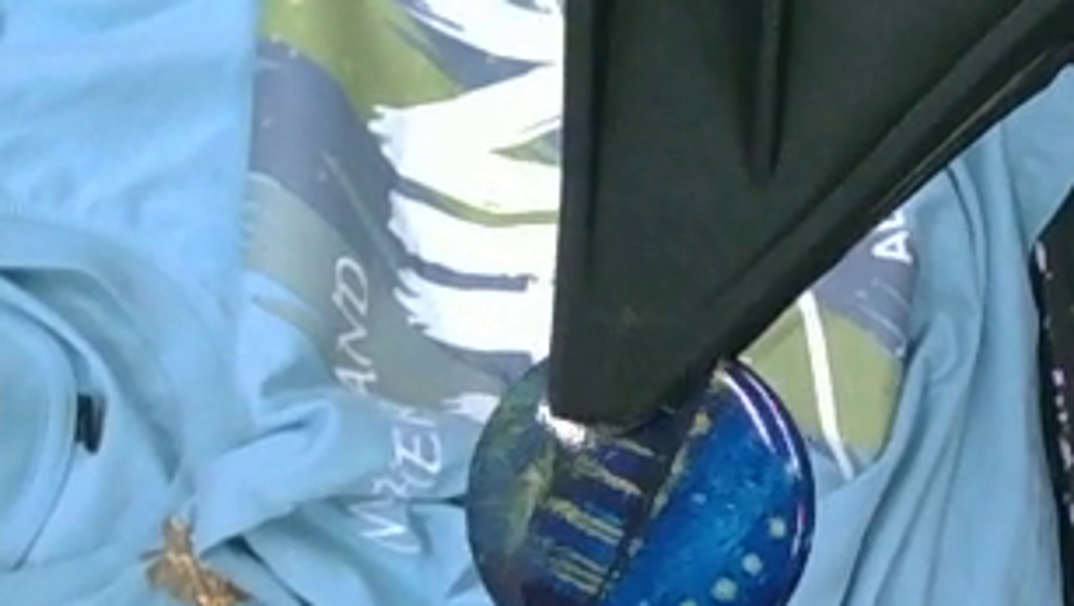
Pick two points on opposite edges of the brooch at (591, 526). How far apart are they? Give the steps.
True size ≈ 4.3 cm
Edge pixels: (471, 531), (813, 519)
Size in the image = √((813 − 471)² + (531 − 519)²) = 342 px
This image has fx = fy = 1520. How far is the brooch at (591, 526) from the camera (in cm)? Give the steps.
Distance = focal length × true size / size in the image = 1520 × 4.3 / 342 = 19.1 cm
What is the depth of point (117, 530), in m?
0.467
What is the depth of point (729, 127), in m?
0.181
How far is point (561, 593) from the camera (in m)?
0.188
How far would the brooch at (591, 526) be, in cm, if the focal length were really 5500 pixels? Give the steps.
Distance = focal length × true size / size in the image = 5500 × 4.3 / 342 = 69.2 cm
